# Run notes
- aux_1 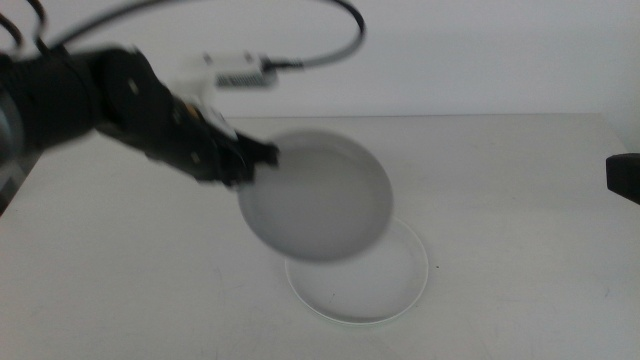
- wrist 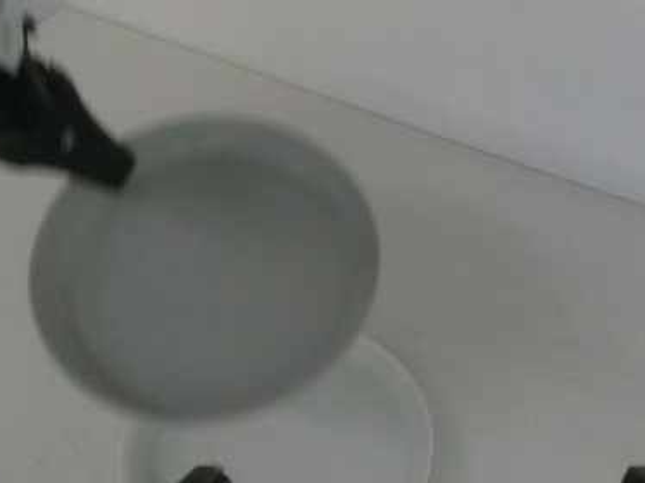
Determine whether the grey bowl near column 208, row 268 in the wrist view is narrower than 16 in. yes
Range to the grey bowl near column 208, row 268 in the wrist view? 17.5 in
